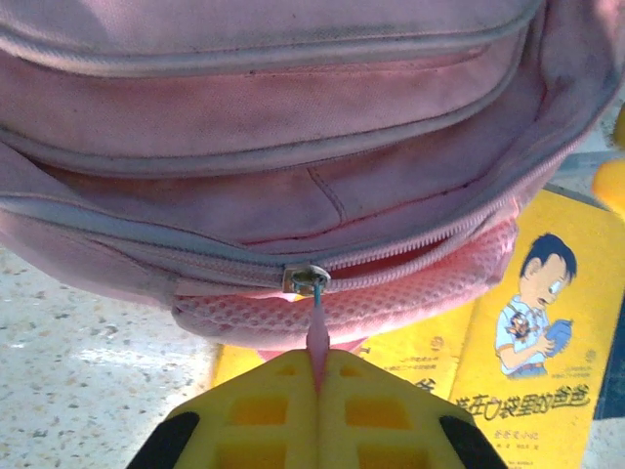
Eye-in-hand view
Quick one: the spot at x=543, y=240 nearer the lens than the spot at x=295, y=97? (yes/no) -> No.
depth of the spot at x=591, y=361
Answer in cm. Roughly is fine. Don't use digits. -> Twenty-eight centimetres.
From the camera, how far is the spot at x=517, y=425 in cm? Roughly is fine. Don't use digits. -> Twenty-seven centimetres.
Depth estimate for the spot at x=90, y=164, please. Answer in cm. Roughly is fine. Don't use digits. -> Twelve centimetres.
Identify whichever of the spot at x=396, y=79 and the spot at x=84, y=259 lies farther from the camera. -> The spot at x=396, y=79.
